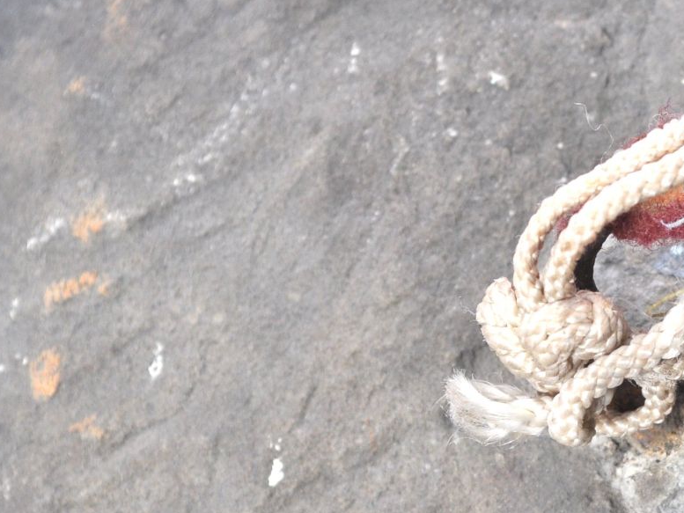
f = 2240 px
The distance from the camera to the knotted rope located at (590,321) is 56.8 cm.
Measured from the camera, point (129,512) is 64.8 cm away.
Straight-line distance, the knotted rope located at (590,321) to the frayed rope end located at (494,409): 3.9 cm.
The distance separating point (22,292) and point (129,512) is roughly 8.1 cm.
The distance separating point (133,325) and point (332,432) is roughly 7.5 cm.
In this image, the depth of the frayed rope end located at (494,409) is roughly 58.6 cm.
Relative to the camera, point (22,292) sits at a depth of 67.7 cm.
